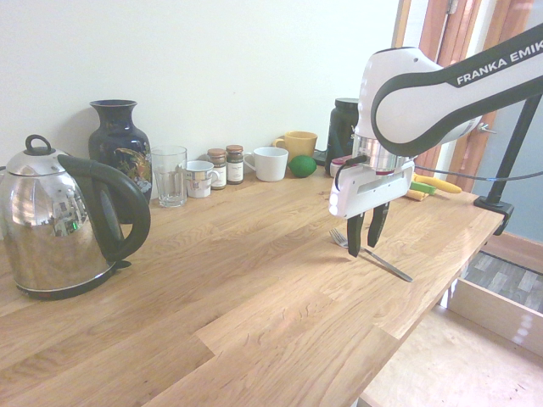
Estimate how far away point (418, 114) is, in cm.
37.7
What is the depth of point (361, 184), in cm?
53.7
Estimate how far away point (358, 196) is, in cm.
53.7
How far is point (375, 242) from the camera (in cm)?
65.1
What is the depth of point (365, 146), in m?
0.531
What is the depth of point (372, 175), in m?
0.545
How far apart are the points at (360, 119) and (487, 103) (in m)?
0.215
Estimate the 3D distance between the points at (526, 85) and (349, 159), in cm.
23.7
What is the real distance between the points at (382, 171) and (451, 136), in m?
0.135
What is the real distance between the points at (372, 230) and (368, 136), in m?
0.209
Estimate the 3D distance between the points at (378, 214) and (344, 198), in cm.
14.6
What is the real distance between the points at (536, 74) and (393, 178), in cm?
29.5
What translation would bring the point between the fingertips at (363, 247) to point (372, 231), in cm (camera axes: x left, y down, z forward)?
-2.1, -2.9, 1.0
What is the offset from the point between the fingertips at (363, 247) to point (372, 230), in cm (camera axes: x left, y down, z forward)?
-2.0, -3.2, 1.1
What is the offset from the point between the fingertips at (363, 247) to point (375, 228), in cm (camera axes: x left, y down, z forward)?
-2.4, -3.6, 0.4
